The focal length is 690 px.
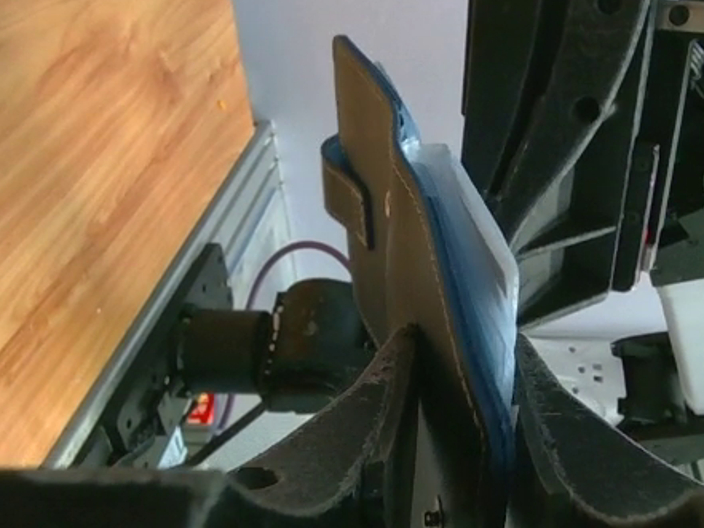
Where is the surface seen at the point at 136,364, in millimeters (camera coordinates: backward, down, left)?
(-469, 64, 135)

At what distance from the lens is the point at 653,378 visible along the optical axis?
497 millimetres

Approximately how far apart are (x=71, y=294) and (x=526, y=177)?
29.8cm

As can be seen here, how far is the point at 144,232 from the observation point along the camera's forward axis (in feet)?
1.60

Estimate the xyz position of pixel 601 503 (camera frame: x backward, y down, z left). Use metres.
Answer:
(-0.063, 0.023, -0.024)

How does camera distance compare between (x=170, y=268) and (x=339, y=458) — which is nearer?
(x=339, y=458)

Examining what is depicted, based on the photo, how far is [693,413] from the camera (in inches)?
18.61

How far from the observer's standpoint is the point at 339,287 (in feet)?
1.66

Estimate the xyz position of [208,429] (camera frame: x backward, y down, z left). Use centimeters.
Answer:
(-58.1, 13.3, 11.2)

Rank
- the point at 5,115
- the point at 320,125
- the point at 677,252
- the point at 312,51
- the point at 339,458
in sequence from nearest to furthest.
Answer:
1. the point at 339,458
2. the point at 677,252
3. the point at 5,115
4. the point at 312,51
5. the point at 320,125

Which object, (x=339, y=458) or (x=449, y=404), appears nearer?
(x=339, y=458)

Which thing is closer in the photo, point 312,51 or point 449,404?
point 449,404

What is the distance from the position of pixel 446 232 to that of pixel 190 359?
0.42m

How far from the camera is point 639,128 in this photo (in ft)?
0.72

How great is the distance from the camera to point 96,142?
16.89 inches

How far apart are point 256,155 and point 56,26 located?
33.5 centimetres

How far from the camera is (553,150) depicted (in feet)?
0.62

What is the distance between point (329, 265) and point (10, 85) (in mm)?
548

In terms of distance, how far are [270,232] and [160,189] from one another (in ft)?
0.84

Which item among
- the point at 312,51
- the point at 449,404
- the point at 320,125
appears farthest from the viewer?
the point at 320,125

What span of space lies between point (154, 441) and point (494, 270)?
1.373 feet

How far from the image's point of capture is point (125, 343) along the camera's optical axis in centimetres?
46.6

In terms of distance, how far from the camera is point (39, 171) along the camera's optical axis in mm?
377
